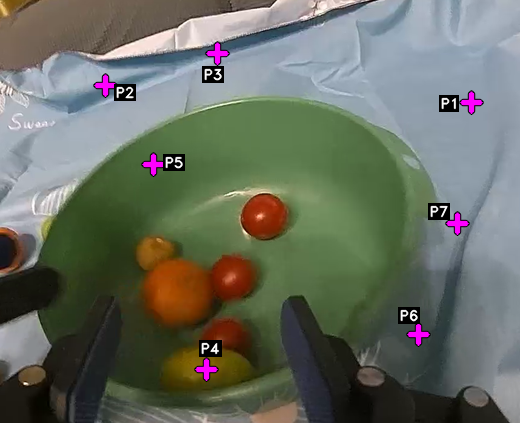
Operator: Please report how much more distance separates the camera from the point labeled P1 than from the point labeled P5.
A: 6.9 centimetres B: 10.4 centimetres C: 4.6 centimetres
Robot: A
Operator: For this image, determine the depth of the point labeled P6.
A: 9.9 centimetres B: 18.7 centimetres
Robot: B
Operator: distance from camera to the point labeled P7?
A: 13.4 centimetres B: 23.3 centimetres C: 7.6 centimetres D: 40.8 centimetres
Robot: B
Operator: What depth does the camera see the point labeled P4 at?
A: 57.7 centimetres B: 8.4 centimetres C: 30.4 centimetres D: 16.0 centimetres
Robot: D
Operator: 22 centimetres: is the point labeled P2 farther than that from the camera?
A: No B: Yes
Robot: B
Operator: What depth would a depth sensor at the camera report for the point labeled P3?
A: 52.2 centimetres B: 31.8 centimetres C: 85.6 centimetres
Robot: A
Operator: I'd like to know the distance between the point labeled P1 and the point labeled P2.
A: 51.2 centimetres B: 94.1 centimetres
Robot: A
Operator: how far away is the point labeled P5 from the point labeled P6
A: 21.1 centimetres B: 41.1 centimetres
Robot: A
